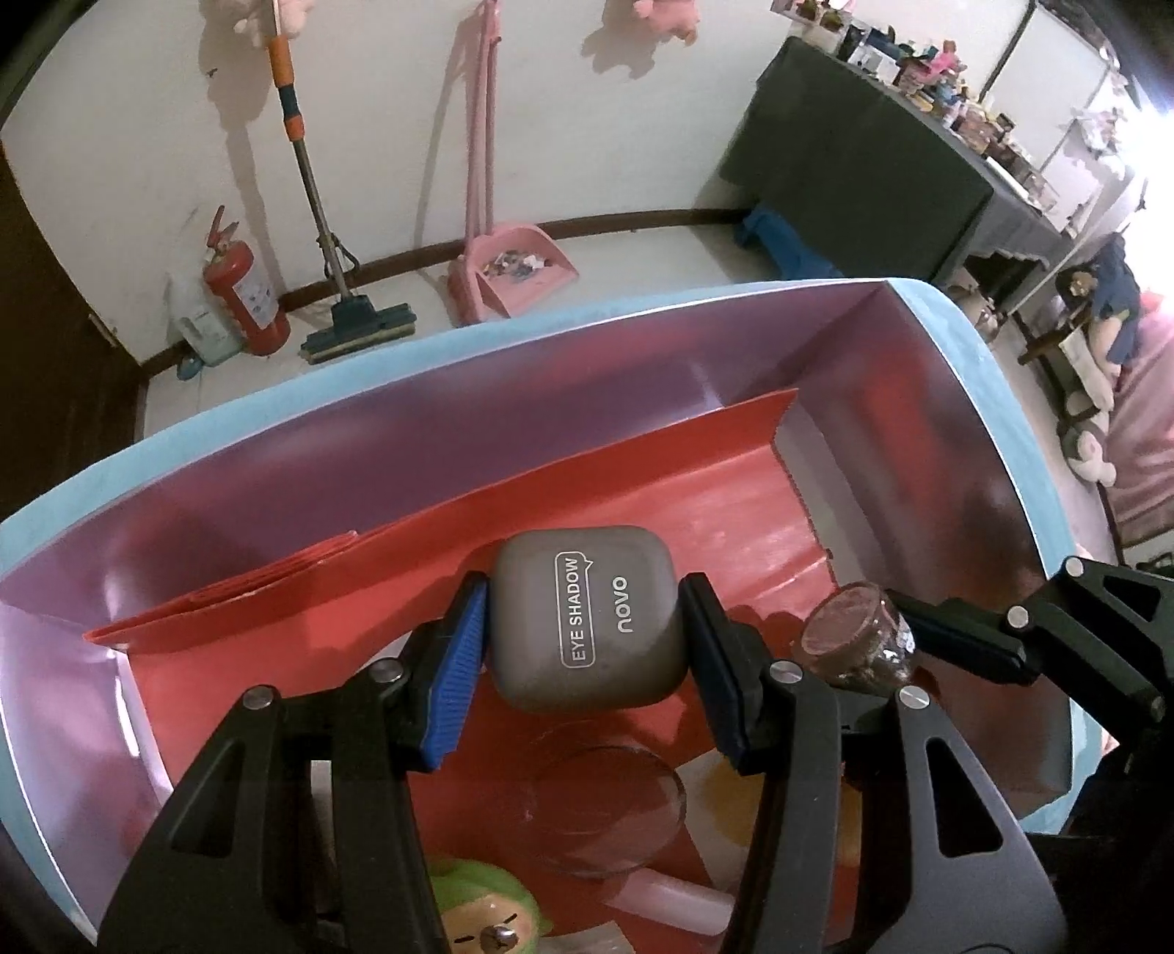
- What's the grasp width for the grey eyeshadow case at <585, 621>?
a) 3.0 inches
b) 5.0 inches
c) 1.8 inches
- c)
